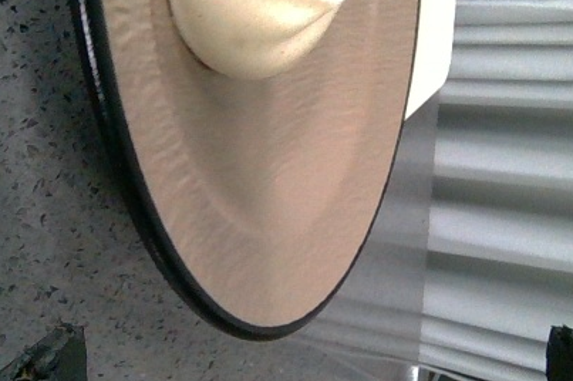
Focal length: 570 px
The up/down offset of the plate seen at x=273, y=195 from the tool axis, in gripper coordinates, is 3 centimetres down.
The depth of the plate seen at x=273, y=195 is 21 centimetres.
